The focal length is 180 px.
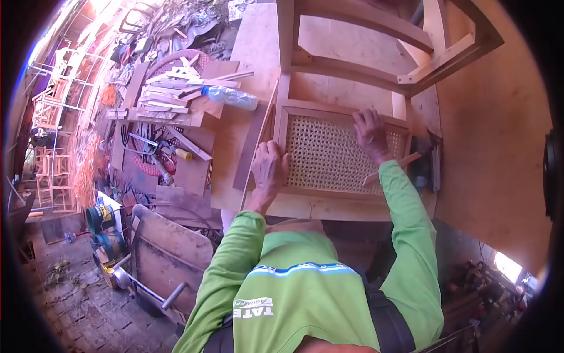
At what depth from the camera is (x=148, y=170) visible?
0.644 metres

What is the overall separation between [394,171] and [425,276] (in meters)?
0.278

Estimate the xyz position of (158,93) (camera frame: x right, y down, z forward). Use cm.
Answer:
(-52.6, -35.0, 57.2)

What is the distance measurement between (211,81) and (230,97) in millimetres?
118

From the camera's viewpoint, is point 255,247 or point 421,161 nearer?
point 255,247

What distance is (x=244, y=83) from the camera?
0.600 metres

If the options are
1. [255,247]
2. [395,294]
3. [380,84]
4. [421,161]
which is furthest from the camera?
[421,161]

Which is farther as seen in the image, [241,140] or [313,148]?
[241,140]

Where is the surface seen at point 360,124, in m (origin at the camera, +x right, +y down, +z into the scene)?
(0.220, -0.143, 0.458)

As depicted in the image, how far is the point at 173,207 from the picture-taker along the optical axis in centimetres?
120.5

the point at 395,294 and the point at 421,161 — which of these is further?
the point at 421,161

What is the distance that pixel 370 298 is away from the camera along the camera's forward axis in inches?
8.73

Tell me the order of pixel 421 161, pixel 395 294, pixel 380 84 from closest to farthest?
pixel 395 294
pixel 380 84
pixel 421 161

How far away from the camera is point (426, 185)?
0.567 metres

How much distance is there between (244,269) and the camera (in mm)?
363

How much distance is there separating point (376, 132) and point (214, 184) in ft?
1.825

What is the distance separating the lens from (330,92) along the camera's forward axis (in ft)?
1.951

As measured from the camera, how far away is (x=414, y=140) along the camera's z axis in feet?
1.886

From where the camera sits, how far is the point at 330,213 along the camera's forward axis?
0.619 metres

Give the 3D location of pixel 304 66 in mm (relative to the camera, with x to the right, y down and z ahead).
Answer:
(65, -326, 467)

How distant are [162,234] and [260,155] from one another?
127.4cm

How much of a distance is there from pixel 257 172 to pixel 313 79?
16.38 inches

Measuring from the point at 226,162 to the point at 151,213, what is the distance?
3.778 ft
